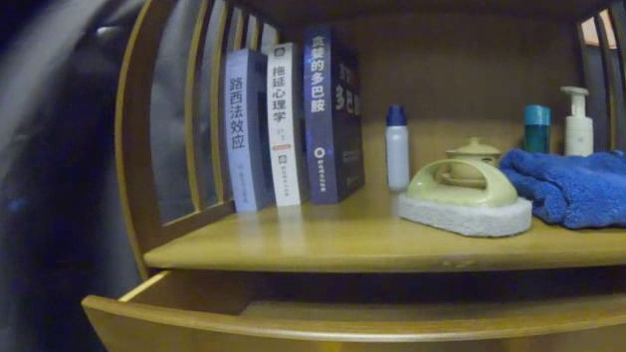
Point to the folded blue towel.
(595, 188)

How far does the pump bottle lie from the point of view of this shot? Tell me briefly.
Estimated at 35.4 cm.

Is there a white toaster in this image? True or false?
false

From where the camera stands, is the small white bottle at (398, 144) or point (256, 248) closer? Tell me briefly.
Point (256, 248) is closest.

